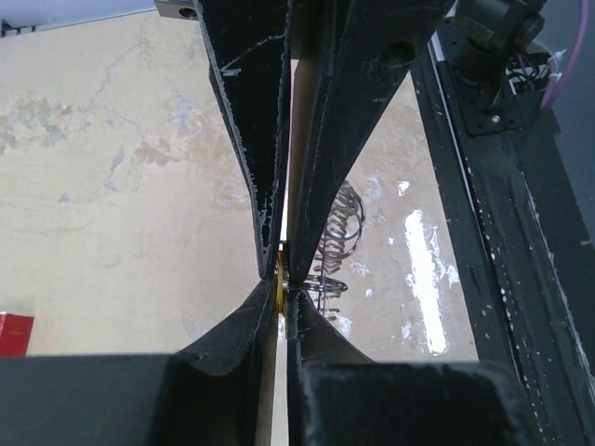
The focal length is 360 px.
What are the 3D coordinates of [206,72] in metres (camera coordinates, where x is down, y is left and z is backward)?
(-0.242, 0.152, -0.567)

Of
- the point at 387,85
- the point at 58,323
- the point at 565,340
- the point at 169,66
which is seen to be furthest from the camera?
the point at 169,66

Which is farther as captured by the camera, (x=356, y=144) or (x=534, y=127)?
(x=534, y=127)

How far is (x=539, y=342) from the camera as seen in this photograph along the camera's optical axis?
0.390 m

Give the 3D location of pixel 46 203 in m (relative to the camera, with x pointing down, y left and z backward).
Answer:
(-0.032, 0.375, -0.523)

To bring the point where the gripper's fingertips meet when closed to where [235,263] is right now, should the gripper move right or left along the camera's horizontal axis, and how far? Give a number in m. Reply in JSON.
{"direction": "left", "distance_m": 0.078}

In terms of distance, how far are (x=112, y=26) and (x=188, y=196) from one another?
0.374 metres

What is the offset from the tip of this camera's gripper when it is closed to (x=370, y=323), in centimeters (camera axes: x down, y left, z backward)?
(8.9, -8.6, -27.2)

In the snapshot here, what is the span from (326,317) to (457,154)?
0.893 feet

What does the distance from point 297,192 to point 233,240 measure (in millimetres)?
379

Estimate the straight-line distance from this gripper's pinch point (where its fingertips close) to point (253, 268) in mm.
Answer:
315

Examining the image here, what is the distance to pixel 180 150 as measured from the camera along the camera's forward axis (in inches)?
20.70

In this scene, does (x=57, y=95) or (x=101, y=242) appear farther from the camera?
(x=57, y=95)

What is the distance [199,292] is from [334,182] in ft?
1.297

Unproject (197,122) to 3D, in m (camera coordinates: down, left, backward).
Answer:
(-0.155, 0.158, -0.538)

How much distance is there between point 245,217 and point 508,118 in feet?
1.207

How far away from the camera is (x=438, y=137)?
487mm

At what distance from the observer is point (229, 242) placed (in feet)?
1.549

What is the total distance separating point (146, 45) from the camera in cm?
60.0

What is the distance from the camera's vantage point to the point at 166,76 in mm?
573

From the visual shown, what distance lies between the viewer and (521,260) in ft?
1.373

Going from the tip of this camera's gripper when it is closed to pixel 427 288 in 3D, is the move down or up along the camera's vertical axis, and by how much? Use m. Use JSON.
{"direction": "down", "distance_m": 0.049}

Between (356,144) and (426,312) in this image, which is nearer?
(356,144)

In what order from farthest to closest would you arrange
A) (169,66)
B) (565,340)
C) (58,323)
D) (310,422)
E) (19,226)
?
(169,66) > (19,226) > (58,323) > (565,340) > (310,422)

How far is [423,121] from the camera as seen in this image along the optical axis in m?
0.497

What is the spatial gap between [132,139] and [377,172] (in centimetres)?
36.6

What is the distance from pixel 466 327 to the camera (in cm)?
40.8
